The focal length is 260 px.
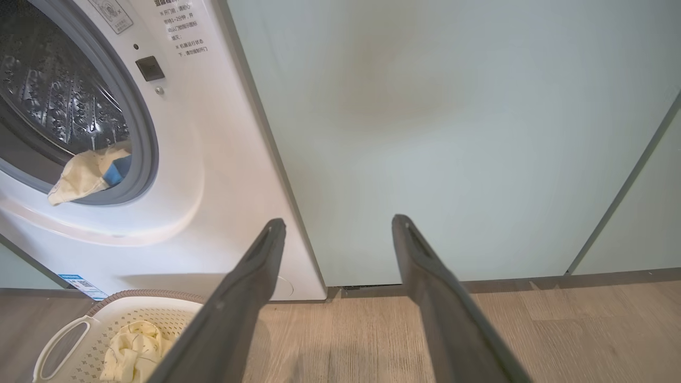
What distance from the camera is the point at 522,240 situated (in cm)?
38.3

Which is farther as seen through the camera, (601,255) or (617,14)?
(601,255)

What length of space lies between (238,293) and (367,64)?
0.736 feet

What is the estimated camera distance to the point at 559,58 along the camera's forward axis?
8.80 inches

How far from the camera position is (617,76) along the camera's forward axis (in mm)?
230

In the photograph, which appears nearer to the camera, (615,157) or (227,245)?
(615,157)

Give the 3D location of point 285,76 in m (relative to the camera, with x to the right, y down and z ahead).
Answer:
(-0.051, -0.110, 0.246)

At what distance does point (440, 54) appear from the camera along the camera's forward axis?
0.227 metres

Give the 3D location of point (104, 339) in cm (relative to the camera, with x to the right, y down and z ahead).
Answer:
(-43.7, 27.3, 46.4)

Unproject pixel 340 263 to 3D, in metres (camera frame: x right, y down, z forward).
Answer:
(0.003, 0.120, 0.439)

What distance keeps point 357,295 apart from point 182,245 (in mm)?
351

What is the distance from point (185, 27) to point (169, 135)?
14.2cm

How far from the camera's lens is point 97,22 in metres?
0.235

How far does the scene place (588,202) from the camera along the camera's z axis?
33.0 cm

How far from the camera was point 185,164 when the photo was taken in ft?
1.118

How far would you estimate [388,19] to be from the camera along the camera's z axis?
212mm

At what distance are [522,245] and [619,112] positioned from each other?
0.700 ft

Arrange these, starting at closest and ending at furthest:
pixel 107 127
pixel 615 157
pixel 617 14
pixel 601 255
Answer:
pixel 617 14
pixel 615 157
pixel 601 255
pixel 107 127

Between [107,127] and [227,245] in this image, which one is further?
[107,127]

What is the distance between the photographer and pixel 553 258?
1.338ft

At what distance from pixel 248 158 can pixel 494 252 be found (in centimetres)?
38.5

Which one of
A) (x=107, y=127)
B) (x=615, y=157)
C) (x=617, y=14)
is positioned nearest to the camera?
(x=617, y=14)
